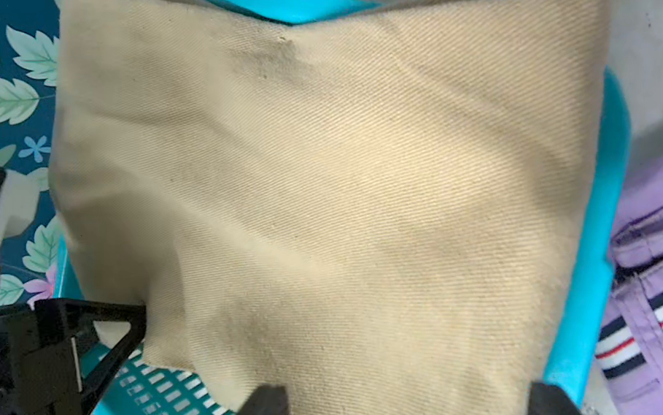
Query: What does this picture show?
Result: A piece of beige fabric lies over a plastic basket, with patterned fabric on the left, striped clothing on the right and black gripper parts at the edges.
Query: Find the distance between the spot at (141, 300) and the camera.
Result: 31.6 centimeters
Query: Quick one: depth of the teal basket seen at (163, 410)?
Result: 32.6 centimeters
Query: quick q: the spot at (47, 153) under 96 centimeters from the cam? Yes or no?
Result: yes
Query: Is the spot at (570, 269) nearer the camera than the spot at (65, 341), or is it the reverse?
Result: the spot at (570, 269)
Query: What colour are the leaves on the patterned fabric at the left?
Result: The leaves are pale green.
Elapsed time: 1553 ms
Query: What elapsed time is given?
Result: 1553 ms
